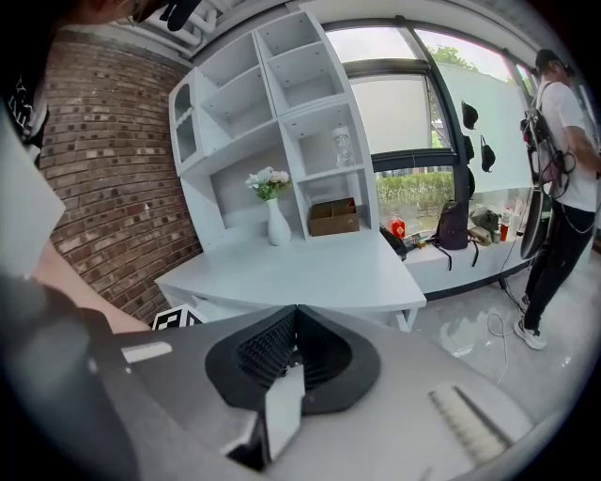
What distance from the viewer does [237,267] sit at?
48.5cm

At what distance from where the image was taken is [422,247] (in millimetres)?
912

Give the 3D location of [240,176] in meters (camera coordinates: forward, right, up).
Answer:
(0.869, -0.384, 0.403)

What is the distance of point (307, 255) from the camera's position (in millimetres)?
450

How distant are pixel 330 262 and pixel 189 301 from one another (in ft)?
1.632

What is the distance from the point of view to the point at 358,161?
0.462m

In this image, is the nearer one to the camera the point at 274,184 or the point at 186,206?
the point at 274,184

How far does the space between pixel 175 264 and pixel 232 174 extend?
27.62 inches

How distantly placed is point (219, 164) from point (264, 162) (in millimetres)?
284

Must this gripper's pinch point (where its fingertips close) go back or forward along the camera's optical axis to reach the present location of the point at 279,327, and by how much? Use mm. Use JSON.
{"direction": "back", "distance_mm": 25}

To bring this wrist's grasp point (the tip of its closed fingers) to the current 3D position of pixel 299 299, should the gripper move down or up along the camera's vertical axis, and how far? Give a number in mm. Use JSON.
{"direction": "down", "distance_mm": 71}

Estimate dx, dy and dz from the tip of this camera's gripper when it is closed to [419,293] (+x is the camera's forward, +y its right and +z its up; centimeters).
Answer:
(8.5, 21.5, -4.5)

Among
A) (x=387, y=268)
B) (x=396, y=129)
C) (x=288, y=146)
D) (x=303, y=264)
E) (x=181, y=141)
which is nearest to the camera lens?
(x=387, y=268)

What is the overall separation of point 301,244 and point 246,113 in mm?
860

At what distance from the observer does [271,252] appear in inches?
21.86

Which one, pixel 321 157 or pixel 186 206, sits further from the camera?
pixel 186 206

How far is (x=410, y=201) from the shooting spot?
103.3 centimetres

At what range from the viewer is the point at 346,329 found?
69mm

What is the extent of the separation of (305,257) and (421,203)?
1253 millimetres

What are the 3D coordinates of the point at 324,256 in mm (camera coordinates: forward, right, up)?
(412, 76, -60)

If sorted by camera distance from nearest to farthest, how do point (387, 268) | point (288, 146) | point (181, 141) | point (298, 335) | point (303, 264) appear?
point (298, 335) < point (387, 268) < point (303, 264) < point (288, 146) < point (181, 141)

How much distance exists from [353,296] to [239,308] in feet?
0.871

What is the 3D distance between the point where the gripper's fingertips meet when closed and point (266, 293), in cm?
22.5

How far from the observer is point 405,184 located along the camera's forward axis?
1001mm

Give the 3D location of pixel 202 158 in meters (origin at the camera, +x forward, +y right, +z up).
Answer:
(0.584, -0.485, 0.395)

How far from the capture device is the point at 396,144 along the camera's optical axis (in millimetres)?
863

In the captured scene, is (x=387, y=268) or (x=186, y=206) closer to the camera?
(x=387, y=268)
